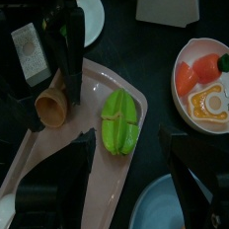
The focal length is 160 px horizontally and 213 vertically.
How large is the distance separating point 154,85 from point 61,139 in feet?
0.547

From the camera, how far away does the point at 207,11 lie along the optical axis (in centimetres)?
30.3

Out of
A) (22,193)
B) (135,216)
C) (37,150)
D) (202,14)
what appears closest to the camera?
(22,193)

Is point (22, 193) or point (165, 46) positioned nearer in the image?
point (22, 193)

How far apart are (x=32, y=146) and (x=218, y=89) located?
1.016ft

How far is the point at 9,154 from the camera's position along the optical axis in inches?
9.44

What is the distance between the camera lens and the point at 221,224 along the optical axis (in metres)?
0.068

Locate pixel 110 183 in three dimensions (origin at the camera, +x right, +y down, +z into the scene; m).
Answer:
(-0.006, 0.077, 0.230)

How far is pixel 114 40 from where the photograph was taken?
0.285 meters

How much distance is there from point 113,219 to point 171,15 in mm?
273

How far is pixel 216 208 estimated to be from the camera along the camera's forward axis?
0.235 ft

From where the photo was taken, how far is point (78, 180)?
0.377 feet

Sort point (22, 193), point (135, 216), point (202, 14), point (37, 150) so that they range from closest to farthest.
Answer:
point (22, 193), point (135, 216), point (37, 150), point (202, 14)

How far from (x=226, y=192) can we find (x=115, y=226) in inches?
7.13

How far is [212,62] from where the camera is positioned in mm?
252

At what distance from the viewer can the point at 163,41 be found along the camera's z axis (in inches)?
11.22

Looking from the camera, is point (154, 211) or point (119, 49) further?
point (119, 49)

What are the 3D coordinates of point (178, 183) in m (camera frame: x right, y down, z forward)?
(0.046, 0.037, 0.110)

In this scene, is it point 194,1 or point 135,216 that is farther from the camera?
point 194,1

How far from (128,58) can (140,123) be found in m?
0.095

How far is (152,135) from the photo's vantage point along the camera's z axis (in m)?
0.246

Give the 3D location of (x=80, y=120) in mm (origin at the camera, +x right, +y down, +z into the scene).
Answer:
(-55, 8, 252)

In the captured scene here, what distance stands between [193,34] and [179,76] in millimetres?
87
